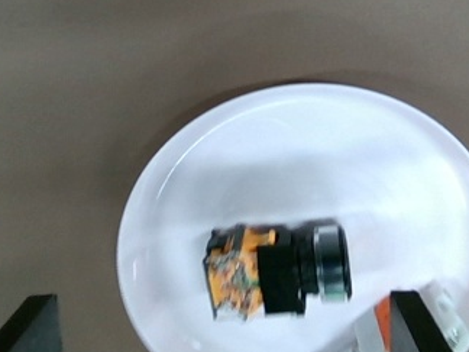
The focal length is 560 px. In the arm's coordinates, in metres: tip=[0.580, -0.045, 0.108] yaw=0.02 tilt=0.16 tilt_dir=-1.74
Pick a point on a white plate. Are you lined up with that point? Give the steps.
White plate: pixel (284, 154)
Going straight down, the gripper lands at: (242, 160)
Error right in the image ≈ 0.020 m
Error up in the image ≈ 0.003 m
Image right, in the arm's axes = (cos(yaw), sin(yaw)) = (cos(0.02), sin(0.02)) = (1.000, 0.020)
Image up, in the arm's axes = (-sin(yaw), cos(yaw)) = (-0.020, 1.000)
Move = error right · image right + error up · image up = 0.020 · (1.000, 0.020) + 0.003 · (-0.020, 1.000) = (0.020, 0.003) m
Target = tip + move = (0.580, -0.045) + (0.020, 0.003) = (0.600, -0.042) m
Distance to move = √(0.020² + 0.003²) = 0.02022 m
Lined up (within 0.02 m)? 0.02022 ≥ 0.02, so no
